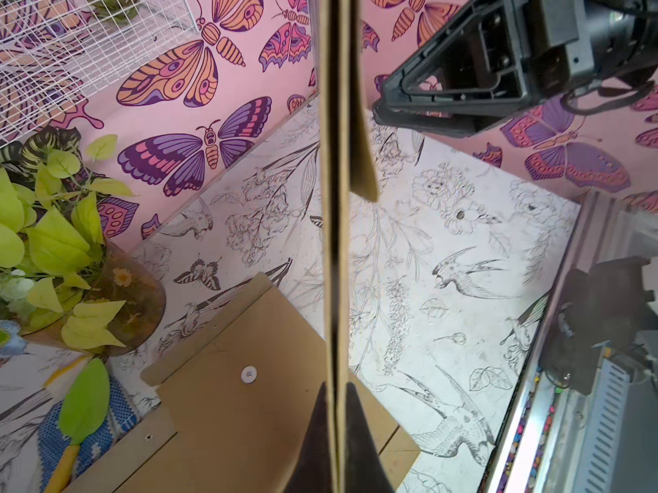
[request] How far from the camera would you say the green trowel at pixel <81, 406> is (centimetres)? Leave out the unit.
[reply] 44.8
[request] The spot at <278, 173> and the spot at <299, 346>: which is further from the camera?
[reply] spot at <278, 173>
[request] Which is closest to the camera between the spot at <577, 140> and the spot at <121, 323>?
[reply] spot at <121, 323>
[request] I need to know if the spot at <579, 442> is closer than 100 cm to the camera.
[reply] yes
[request] So how far away from us is the spot at <43, 145> in this picture (centimetres)? Leave out the unit.
[reply] 35.0
[request] What's the spatial distance between the green trowel at pixel <81, 406> and the spot at <579, 442> (centimetres)? Leave out the unit.
[reply] 74.1
[request] Find the depth of the spot at <306, 375>. Measure in centimetres. Leave out the unit.
[reply] 45.4
